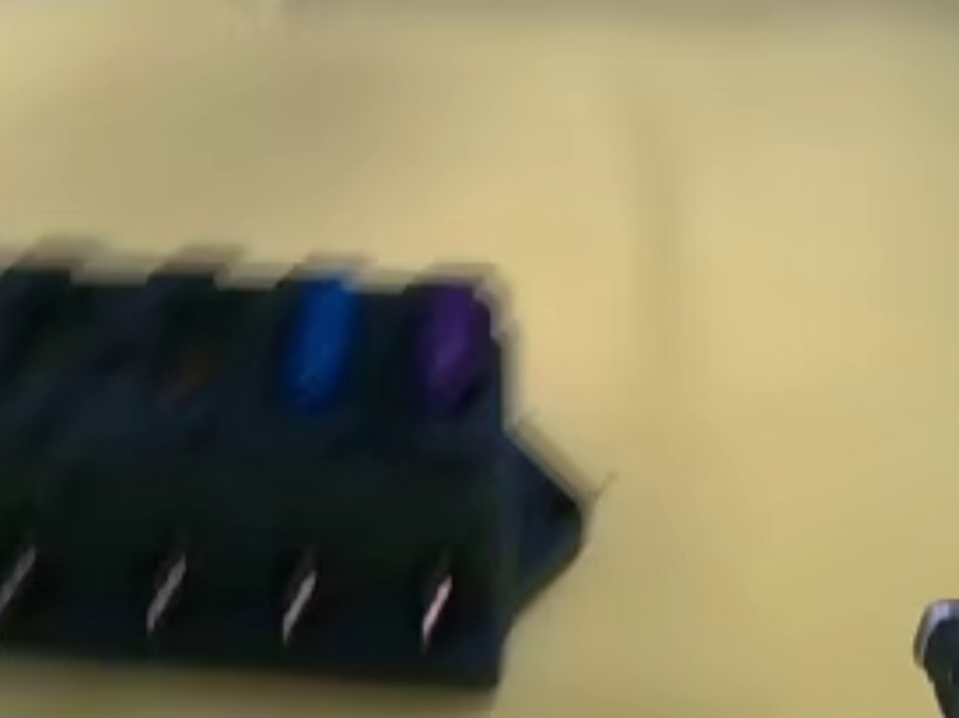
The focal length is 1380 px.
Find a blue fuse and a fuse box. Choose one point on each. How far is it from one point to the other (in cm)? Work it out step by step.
Blue fuse: at (316, 341), depth ≈ 15.3 cm
Fuse box: at (131, 478), depth ≈ 14.7 cm
Offset across the image ≈ 2.5 cm
Depth offset = 15.3 - 14.7 = 0.6 cm
Straight-line distance = √(offset across the image² + depth offset²) = √(2.5² + 0.6²) = 2.6 cm
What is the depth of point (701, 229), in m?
0.208
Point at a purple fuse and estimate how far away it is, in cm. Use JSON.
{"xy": [446, 341], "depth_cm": 15.1}
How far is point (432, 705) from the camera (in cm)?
15.8
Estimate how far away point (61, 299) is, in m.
0.162
